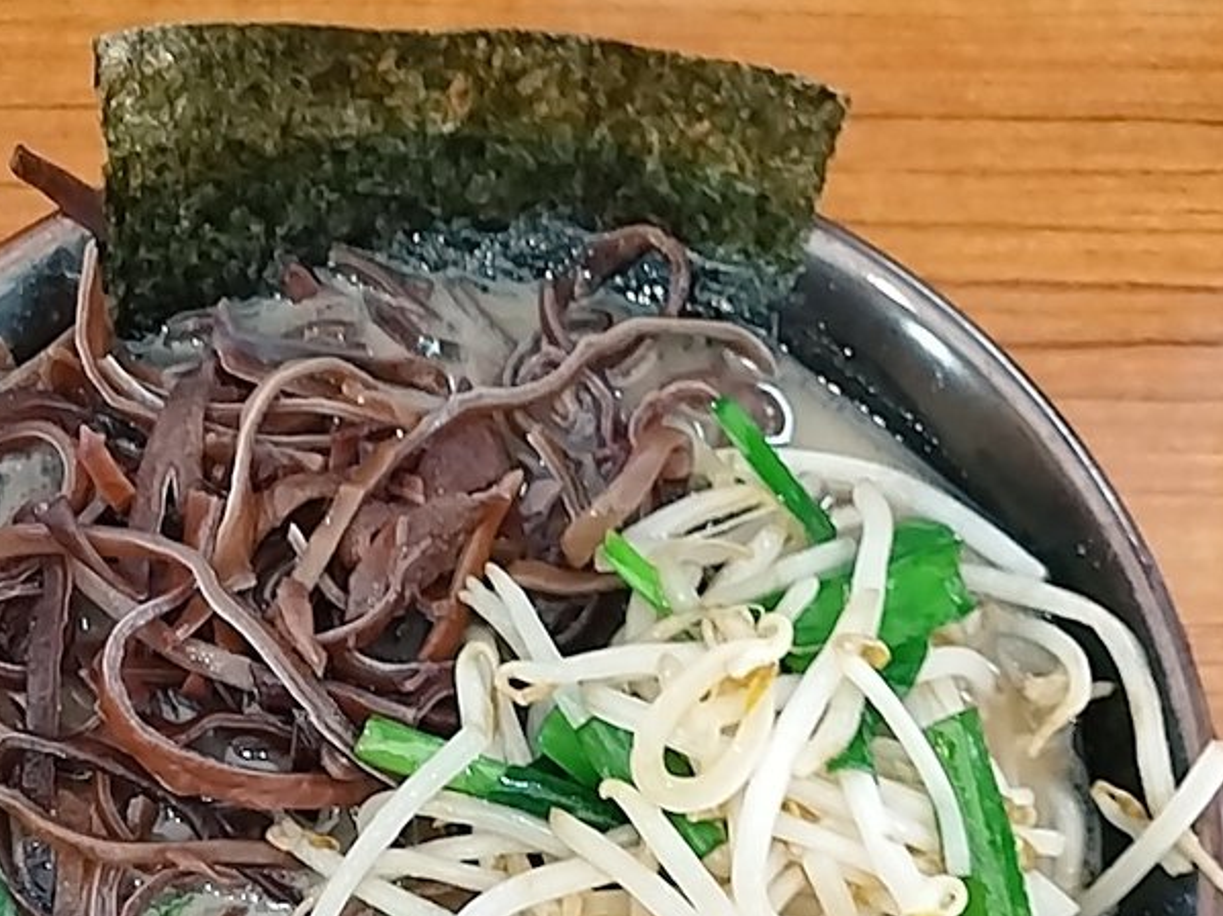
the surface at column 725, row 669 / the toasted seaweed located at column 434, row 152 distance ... 3 in
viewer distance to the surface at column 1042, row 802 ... 15 in
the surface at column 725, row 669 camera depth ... 14 in
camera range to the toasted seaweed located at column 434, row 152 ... 15 in
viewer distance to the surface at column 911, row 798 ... 14 in
